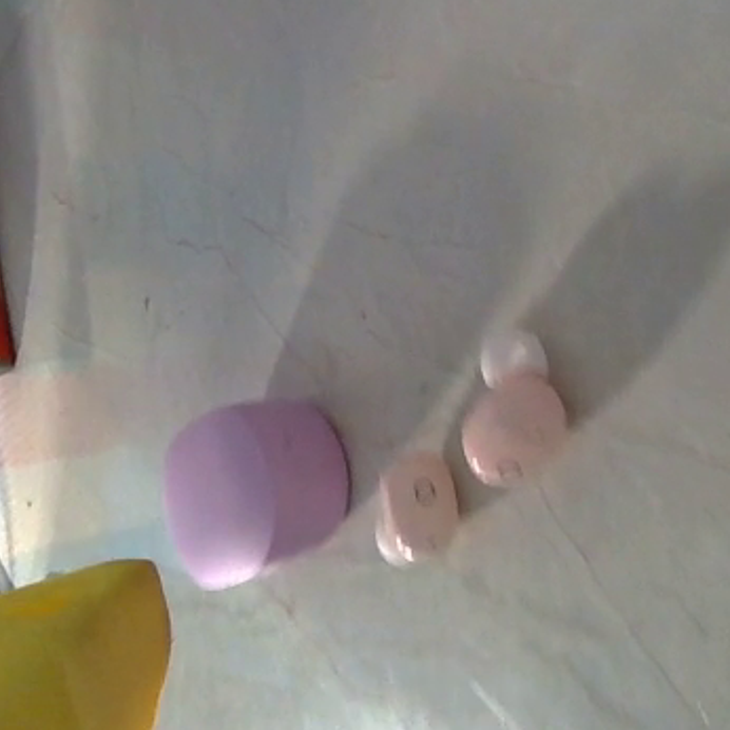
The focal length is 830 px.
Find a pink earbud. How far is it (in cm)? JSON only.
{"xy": [517, 423], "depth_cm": 14.7}
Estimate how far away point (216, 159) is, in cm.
23.8
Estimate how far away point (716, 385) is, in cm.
12.9
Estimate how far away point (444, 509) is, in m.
0.17
